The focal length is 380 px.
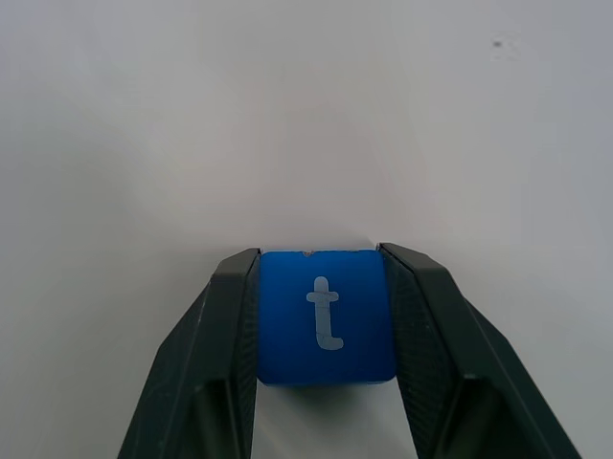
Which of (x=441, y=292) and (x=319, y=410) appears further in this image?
(x=319, y=410)

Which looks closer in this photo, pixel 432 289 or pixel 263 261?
pixel 432 289

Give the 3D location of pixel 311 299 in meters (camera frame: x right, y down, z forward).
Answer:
(0.003, 0.017, 0.092)

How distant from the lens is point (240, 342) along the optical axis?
6.6 cm

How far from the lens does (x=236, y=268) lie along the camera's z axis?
82 mm

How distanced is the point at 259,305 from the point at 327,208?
44 millimetres

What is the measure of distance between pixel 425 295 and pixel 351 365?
0.089 ft

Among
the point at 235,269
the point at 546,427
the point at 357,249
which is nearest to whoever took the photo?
the point at 546,427

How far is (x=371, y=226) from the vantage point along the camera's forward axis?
0.12 m

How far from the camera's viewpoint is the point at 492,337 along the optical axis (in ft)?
0.21

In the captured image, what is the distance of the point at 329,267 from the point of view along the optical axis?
9.5 centimetres

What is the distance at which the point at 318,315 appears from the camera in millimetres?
90

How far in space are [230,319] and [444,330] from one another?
36mm

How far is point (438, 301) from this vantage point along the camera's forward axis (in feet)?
0.22

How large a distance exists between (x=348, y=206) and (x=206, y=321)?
0.07 meters

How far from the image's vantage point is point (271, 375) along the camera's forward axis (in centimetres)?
8.4

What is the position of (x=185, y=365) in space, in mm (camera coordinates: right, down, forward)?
(-19, 22, 60)

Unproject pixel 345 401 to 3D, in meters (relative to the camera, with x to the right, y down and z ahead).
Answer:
(0.012, 0.046, 0.100)

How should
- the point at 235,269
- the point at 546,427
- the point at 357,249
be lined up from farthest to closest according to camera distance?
the point at 357,249
the point at 235,269
the point at 546,427

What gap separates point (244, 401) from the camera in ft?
0.22

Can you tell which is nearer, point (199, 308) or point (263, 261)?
point (199, 308)
